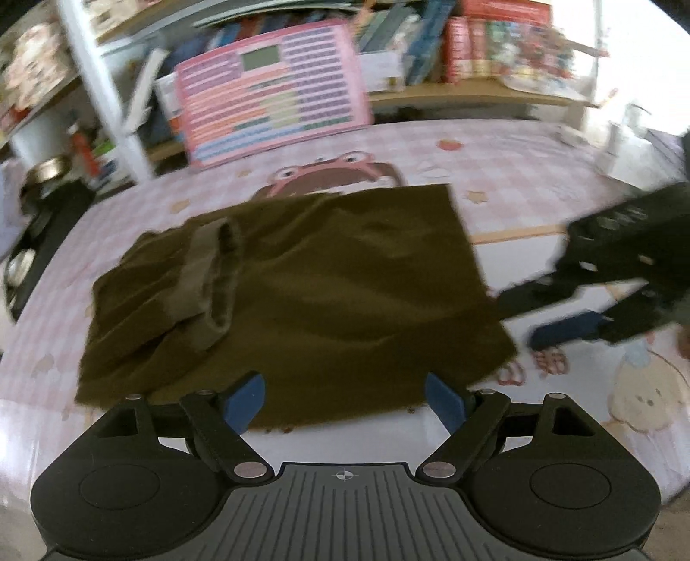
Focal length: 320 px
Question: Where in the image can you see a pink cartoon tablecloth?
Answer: (518, 173)

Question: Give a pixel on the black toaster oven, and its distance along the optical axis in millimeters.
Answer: Can't see any black toaster oven.

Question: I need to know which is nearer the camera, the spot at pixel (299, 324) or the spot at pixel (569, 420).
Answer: spot at pixel (569, 420)

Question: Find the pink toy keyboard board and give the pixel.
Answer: (272, 95)

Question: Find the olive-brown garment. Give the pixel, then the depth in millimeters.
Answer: (324, 281), 254 mm

